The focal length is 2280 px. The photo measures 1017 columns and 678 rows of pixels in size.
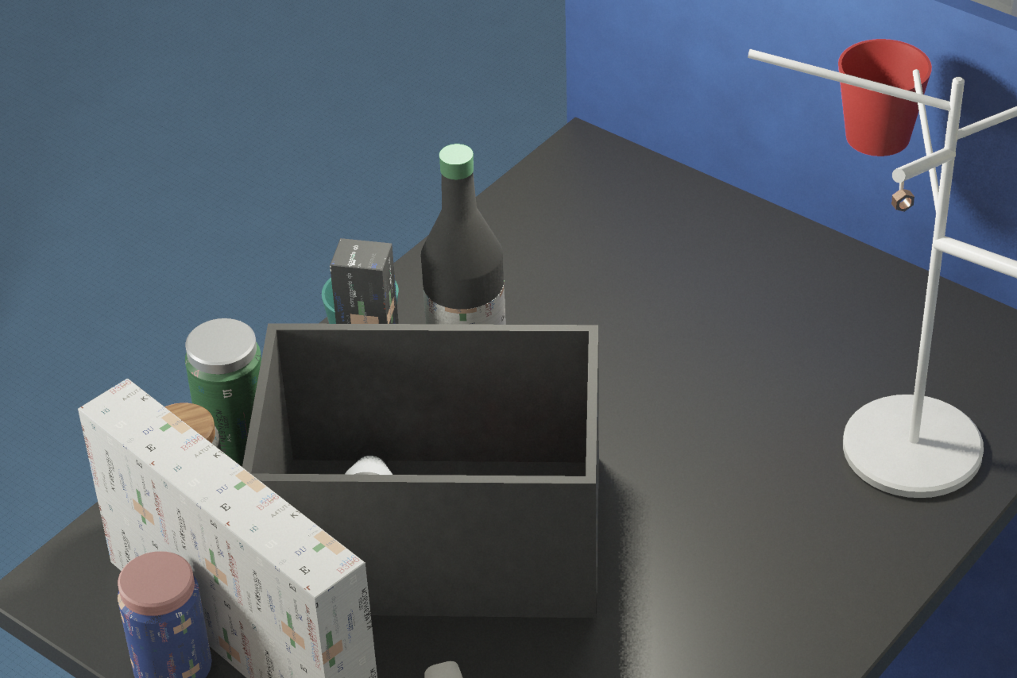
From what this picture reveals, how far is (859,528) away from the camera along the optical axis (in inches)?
82.37

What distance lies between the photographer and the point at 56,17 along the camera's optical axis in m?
4.225

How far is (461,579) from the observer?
1.994 meters

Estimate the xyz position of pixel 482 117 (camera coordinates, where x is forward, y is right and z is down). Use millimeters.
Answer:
(3954, -45, -385)

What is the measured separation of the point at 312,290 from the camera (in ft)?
11.884

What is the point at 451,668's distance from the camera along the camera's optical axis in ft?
6.389

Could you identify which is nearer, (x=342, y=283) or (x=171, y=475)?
(x=171, y=475)

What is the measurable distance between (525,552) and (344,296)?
1.013ft

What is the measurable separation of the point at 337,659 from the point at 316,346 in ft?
1.117

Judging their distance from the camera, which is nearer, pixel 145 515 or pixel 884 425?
pixel 145 515

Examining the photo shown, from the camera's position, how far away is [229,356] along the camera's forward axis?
2.084 metres

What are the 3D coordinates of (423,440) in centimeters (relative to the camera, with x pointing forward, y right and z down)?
(215.1, -8.0, 9.6)

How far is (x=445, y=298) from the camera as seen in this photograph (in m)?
2.103

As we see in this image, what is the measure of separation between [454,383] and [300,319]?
149.9 cm

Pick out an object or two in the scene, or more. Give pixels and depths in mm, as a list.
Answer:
- jar [164,618]: 1901 mm
- cup [876,111]: 2100 mm

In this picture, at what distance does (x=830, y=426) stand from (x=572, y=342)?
0.296m

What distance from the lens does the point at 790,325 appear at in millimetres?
2303

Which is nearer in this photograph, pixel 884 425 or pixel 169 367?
pixel 884 425
